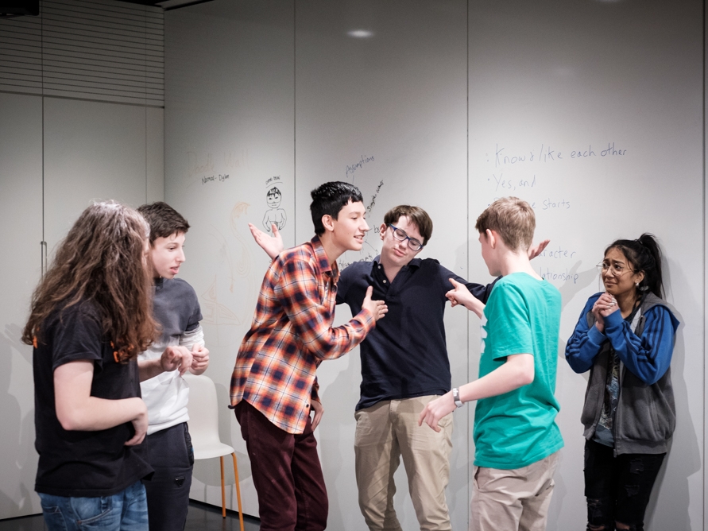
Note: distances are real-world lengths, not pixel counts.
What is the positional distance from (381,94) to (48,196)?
7.62 feet

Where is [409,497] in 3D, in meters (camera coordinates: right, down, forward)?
(0.29, 1.23, 3.85)

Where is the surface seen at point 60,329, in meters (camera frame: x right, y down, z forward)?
(-0.71, 0.16, 1.77)

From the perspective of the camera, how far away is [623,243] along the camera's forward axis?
10.00 feet

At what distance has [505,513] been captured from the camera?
2.16 m

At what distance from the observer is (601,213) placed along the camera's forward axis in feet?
10.7

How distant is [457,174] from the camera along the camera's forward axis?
12.1 ft

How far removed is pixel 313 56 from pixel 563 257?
1933 millimetres

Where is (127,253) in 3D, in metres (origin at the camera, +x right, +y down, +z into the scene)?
(-0.59, -0.03, 1.91)

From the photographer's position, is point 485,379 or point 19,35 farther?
point 19,35

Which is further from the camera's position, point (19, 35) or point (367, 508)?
point (19, 35)

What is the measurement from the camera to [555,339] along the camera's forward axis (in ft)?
7.40

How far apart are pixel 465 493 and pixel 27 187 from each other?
3.28 m

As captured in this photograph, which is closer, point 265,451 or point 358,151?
point 265,451

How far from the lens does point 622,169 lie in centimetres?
321

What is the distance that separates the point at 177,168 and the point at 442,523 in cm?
312

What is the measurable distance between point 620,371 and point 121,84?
377cm

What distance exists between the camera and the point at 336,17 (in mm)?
4176

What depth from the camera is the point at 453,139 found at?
3.71 m

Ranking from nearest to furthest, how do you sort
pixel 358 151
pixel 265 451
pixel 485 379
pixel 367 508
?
pixel 485 379, pixel 265 451, pixel 367 508, pixel 358 151

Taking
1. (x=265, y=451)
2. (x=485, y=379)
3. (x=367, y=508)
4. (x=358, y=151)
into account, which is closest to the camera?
(x=485, y=379)

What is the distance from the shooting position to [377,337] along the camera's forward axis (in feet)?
10.5

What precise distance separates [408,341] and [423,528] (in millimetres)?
789
